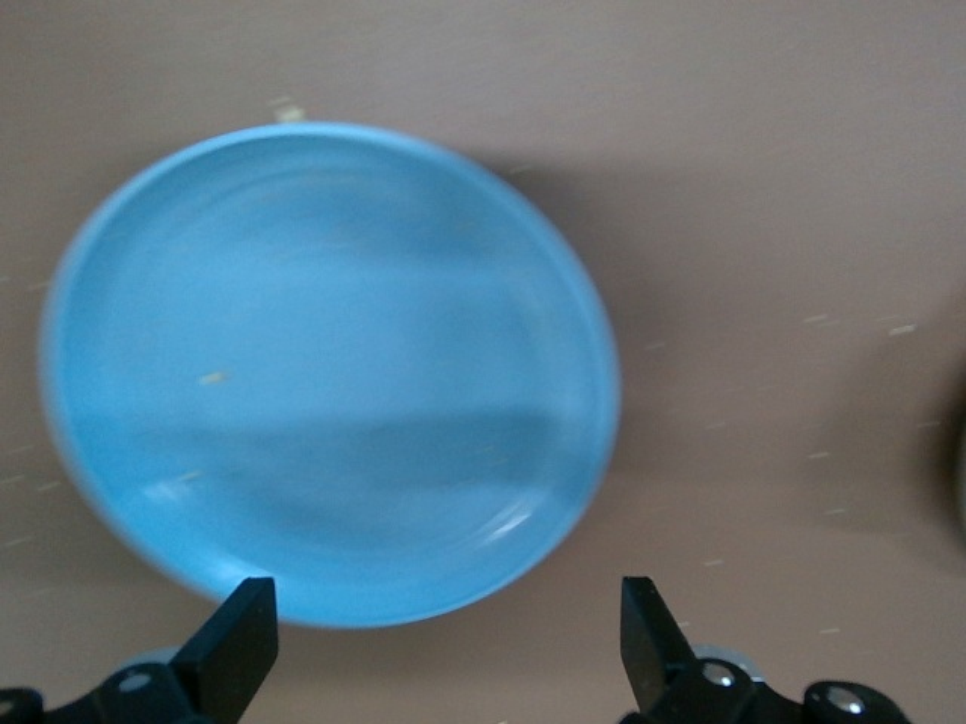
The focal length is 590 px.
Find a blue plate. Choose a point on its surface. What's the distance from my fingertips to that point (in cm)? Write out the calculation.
Where the fingertips would meet: at (451, 589), depth: about 16.4 cm
Blue plate: at (329, 365), depth: about 22.4 cm
Ahead = object depth - fingertip depth = 22.4 - 16.4 = 6.0 cm
Right of the fingertips: about -5.1 cm
Down from the fingertips: about -6.3 cm
Straight-line distance = sqrt(ahead^2 + right^2 + down^2) = sqrt(6.0^2 + (-5.1)^2 + (-6.3)^2) = 10.1 cm
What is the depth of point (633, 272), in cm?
22.4
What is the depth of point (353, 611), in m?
0.248
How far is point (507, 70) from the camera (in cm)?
19.4
